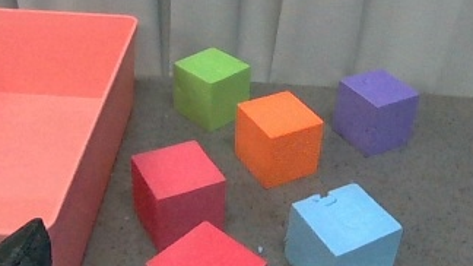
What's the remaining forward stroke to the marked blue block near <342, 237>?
about 249 mm
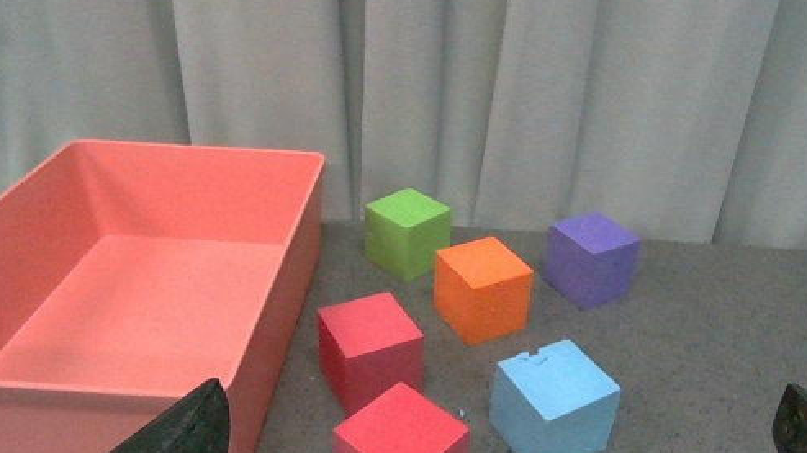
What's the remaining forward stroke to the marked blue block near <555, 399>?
about 249 mm
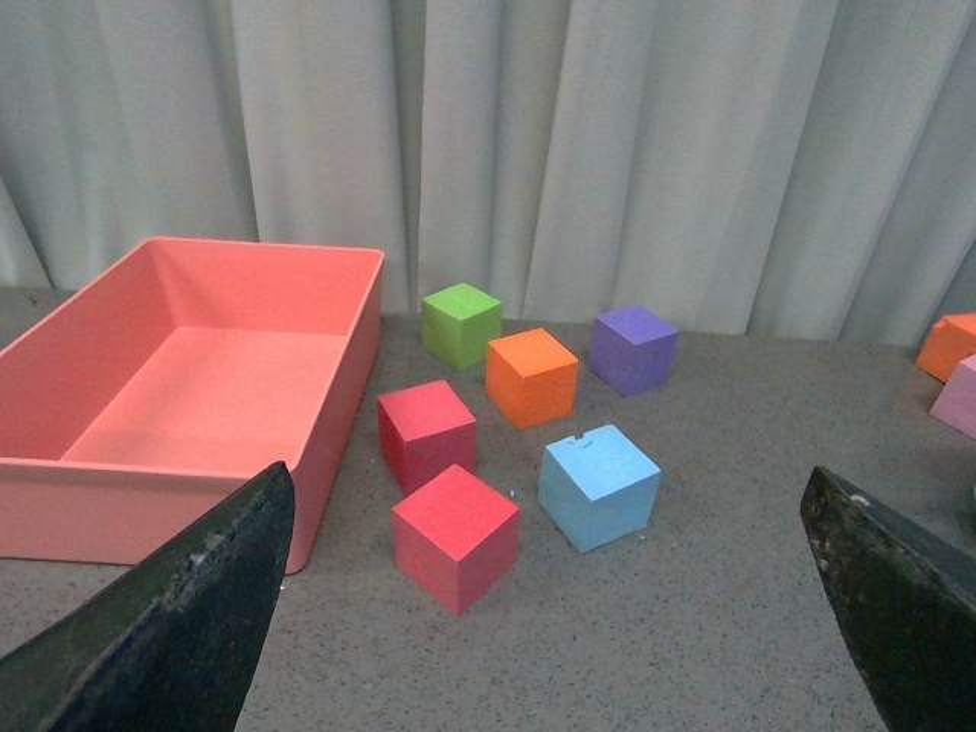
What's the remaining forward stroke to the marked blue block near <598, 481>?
about 248 mm
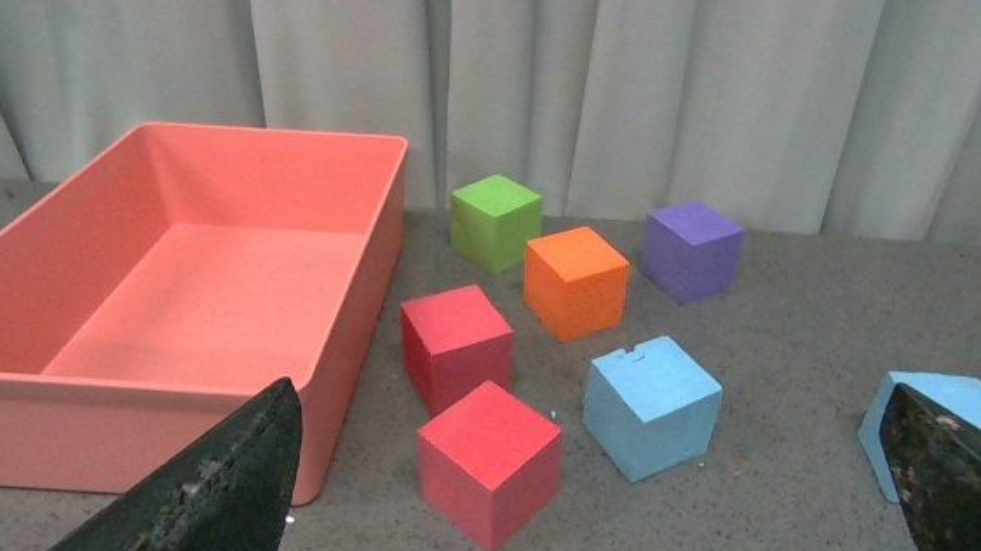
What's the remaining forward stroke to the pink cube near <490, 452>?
about 204 mm
